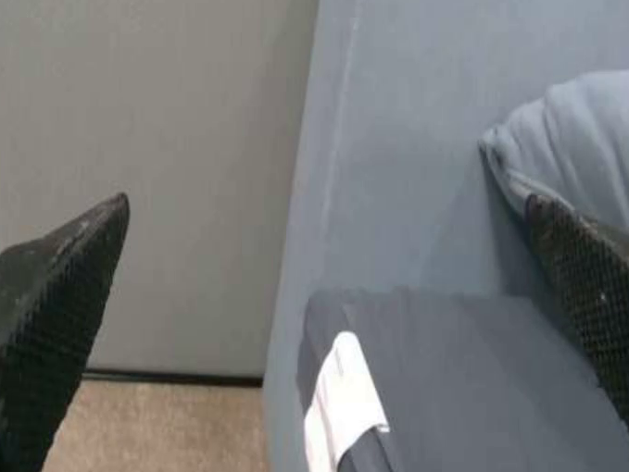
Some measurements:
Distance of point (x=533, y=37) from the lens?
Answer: roughly 0.36 meters
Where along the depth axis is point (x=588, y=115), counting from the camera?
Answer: roughly 0.33 meters
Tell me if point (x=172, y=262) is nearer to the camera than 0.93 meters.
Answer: yes
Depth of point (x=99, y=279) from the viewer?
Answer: roughly 0.10 meters
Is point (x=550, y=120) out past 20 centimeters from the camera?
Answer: yes
